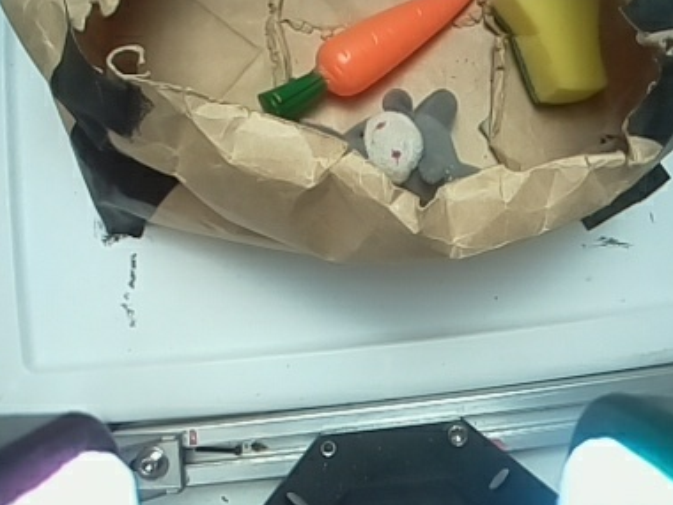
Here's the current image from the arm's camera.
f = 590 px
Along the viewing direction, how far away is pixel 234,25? The distance from the camera to pixel 234,25 is 31 centimeters.
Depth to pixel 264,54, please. The camera sees pixel 264,54 at a depth of 31 centimeters.
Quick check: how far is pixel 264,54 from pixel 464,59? As the crow flies, pixel 264,54 to pixel 464,59 is 10 centimeters.
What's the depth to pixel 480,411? The depth of pixel 480,411 is 31 centimeters.
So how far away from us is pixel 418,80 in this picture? Pixel 418,80 sits 30 centimeters from the camera.
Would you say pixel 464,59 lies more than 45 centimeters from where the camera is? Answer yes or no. No
